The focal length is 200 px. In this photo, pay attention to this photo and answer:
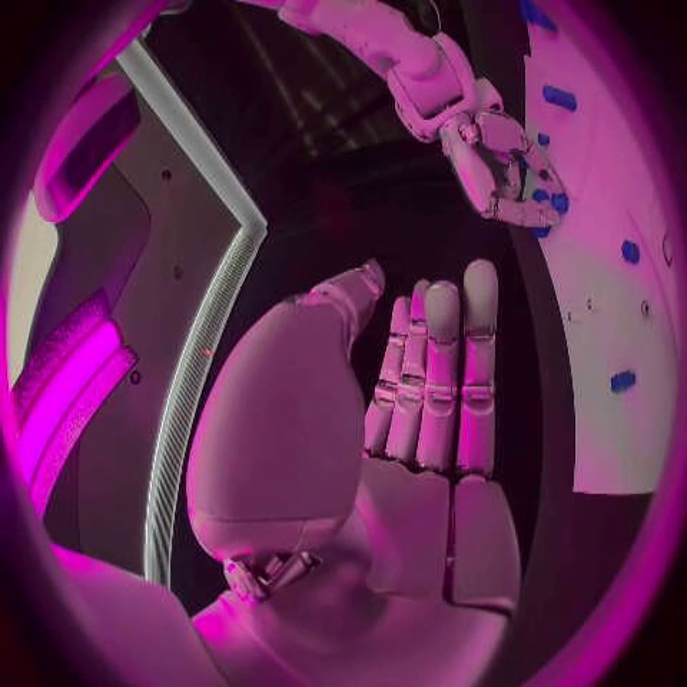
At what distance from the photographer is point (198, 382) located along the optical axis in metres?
1.224

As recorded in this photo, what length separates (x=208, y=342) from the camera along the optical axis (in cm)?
129.3
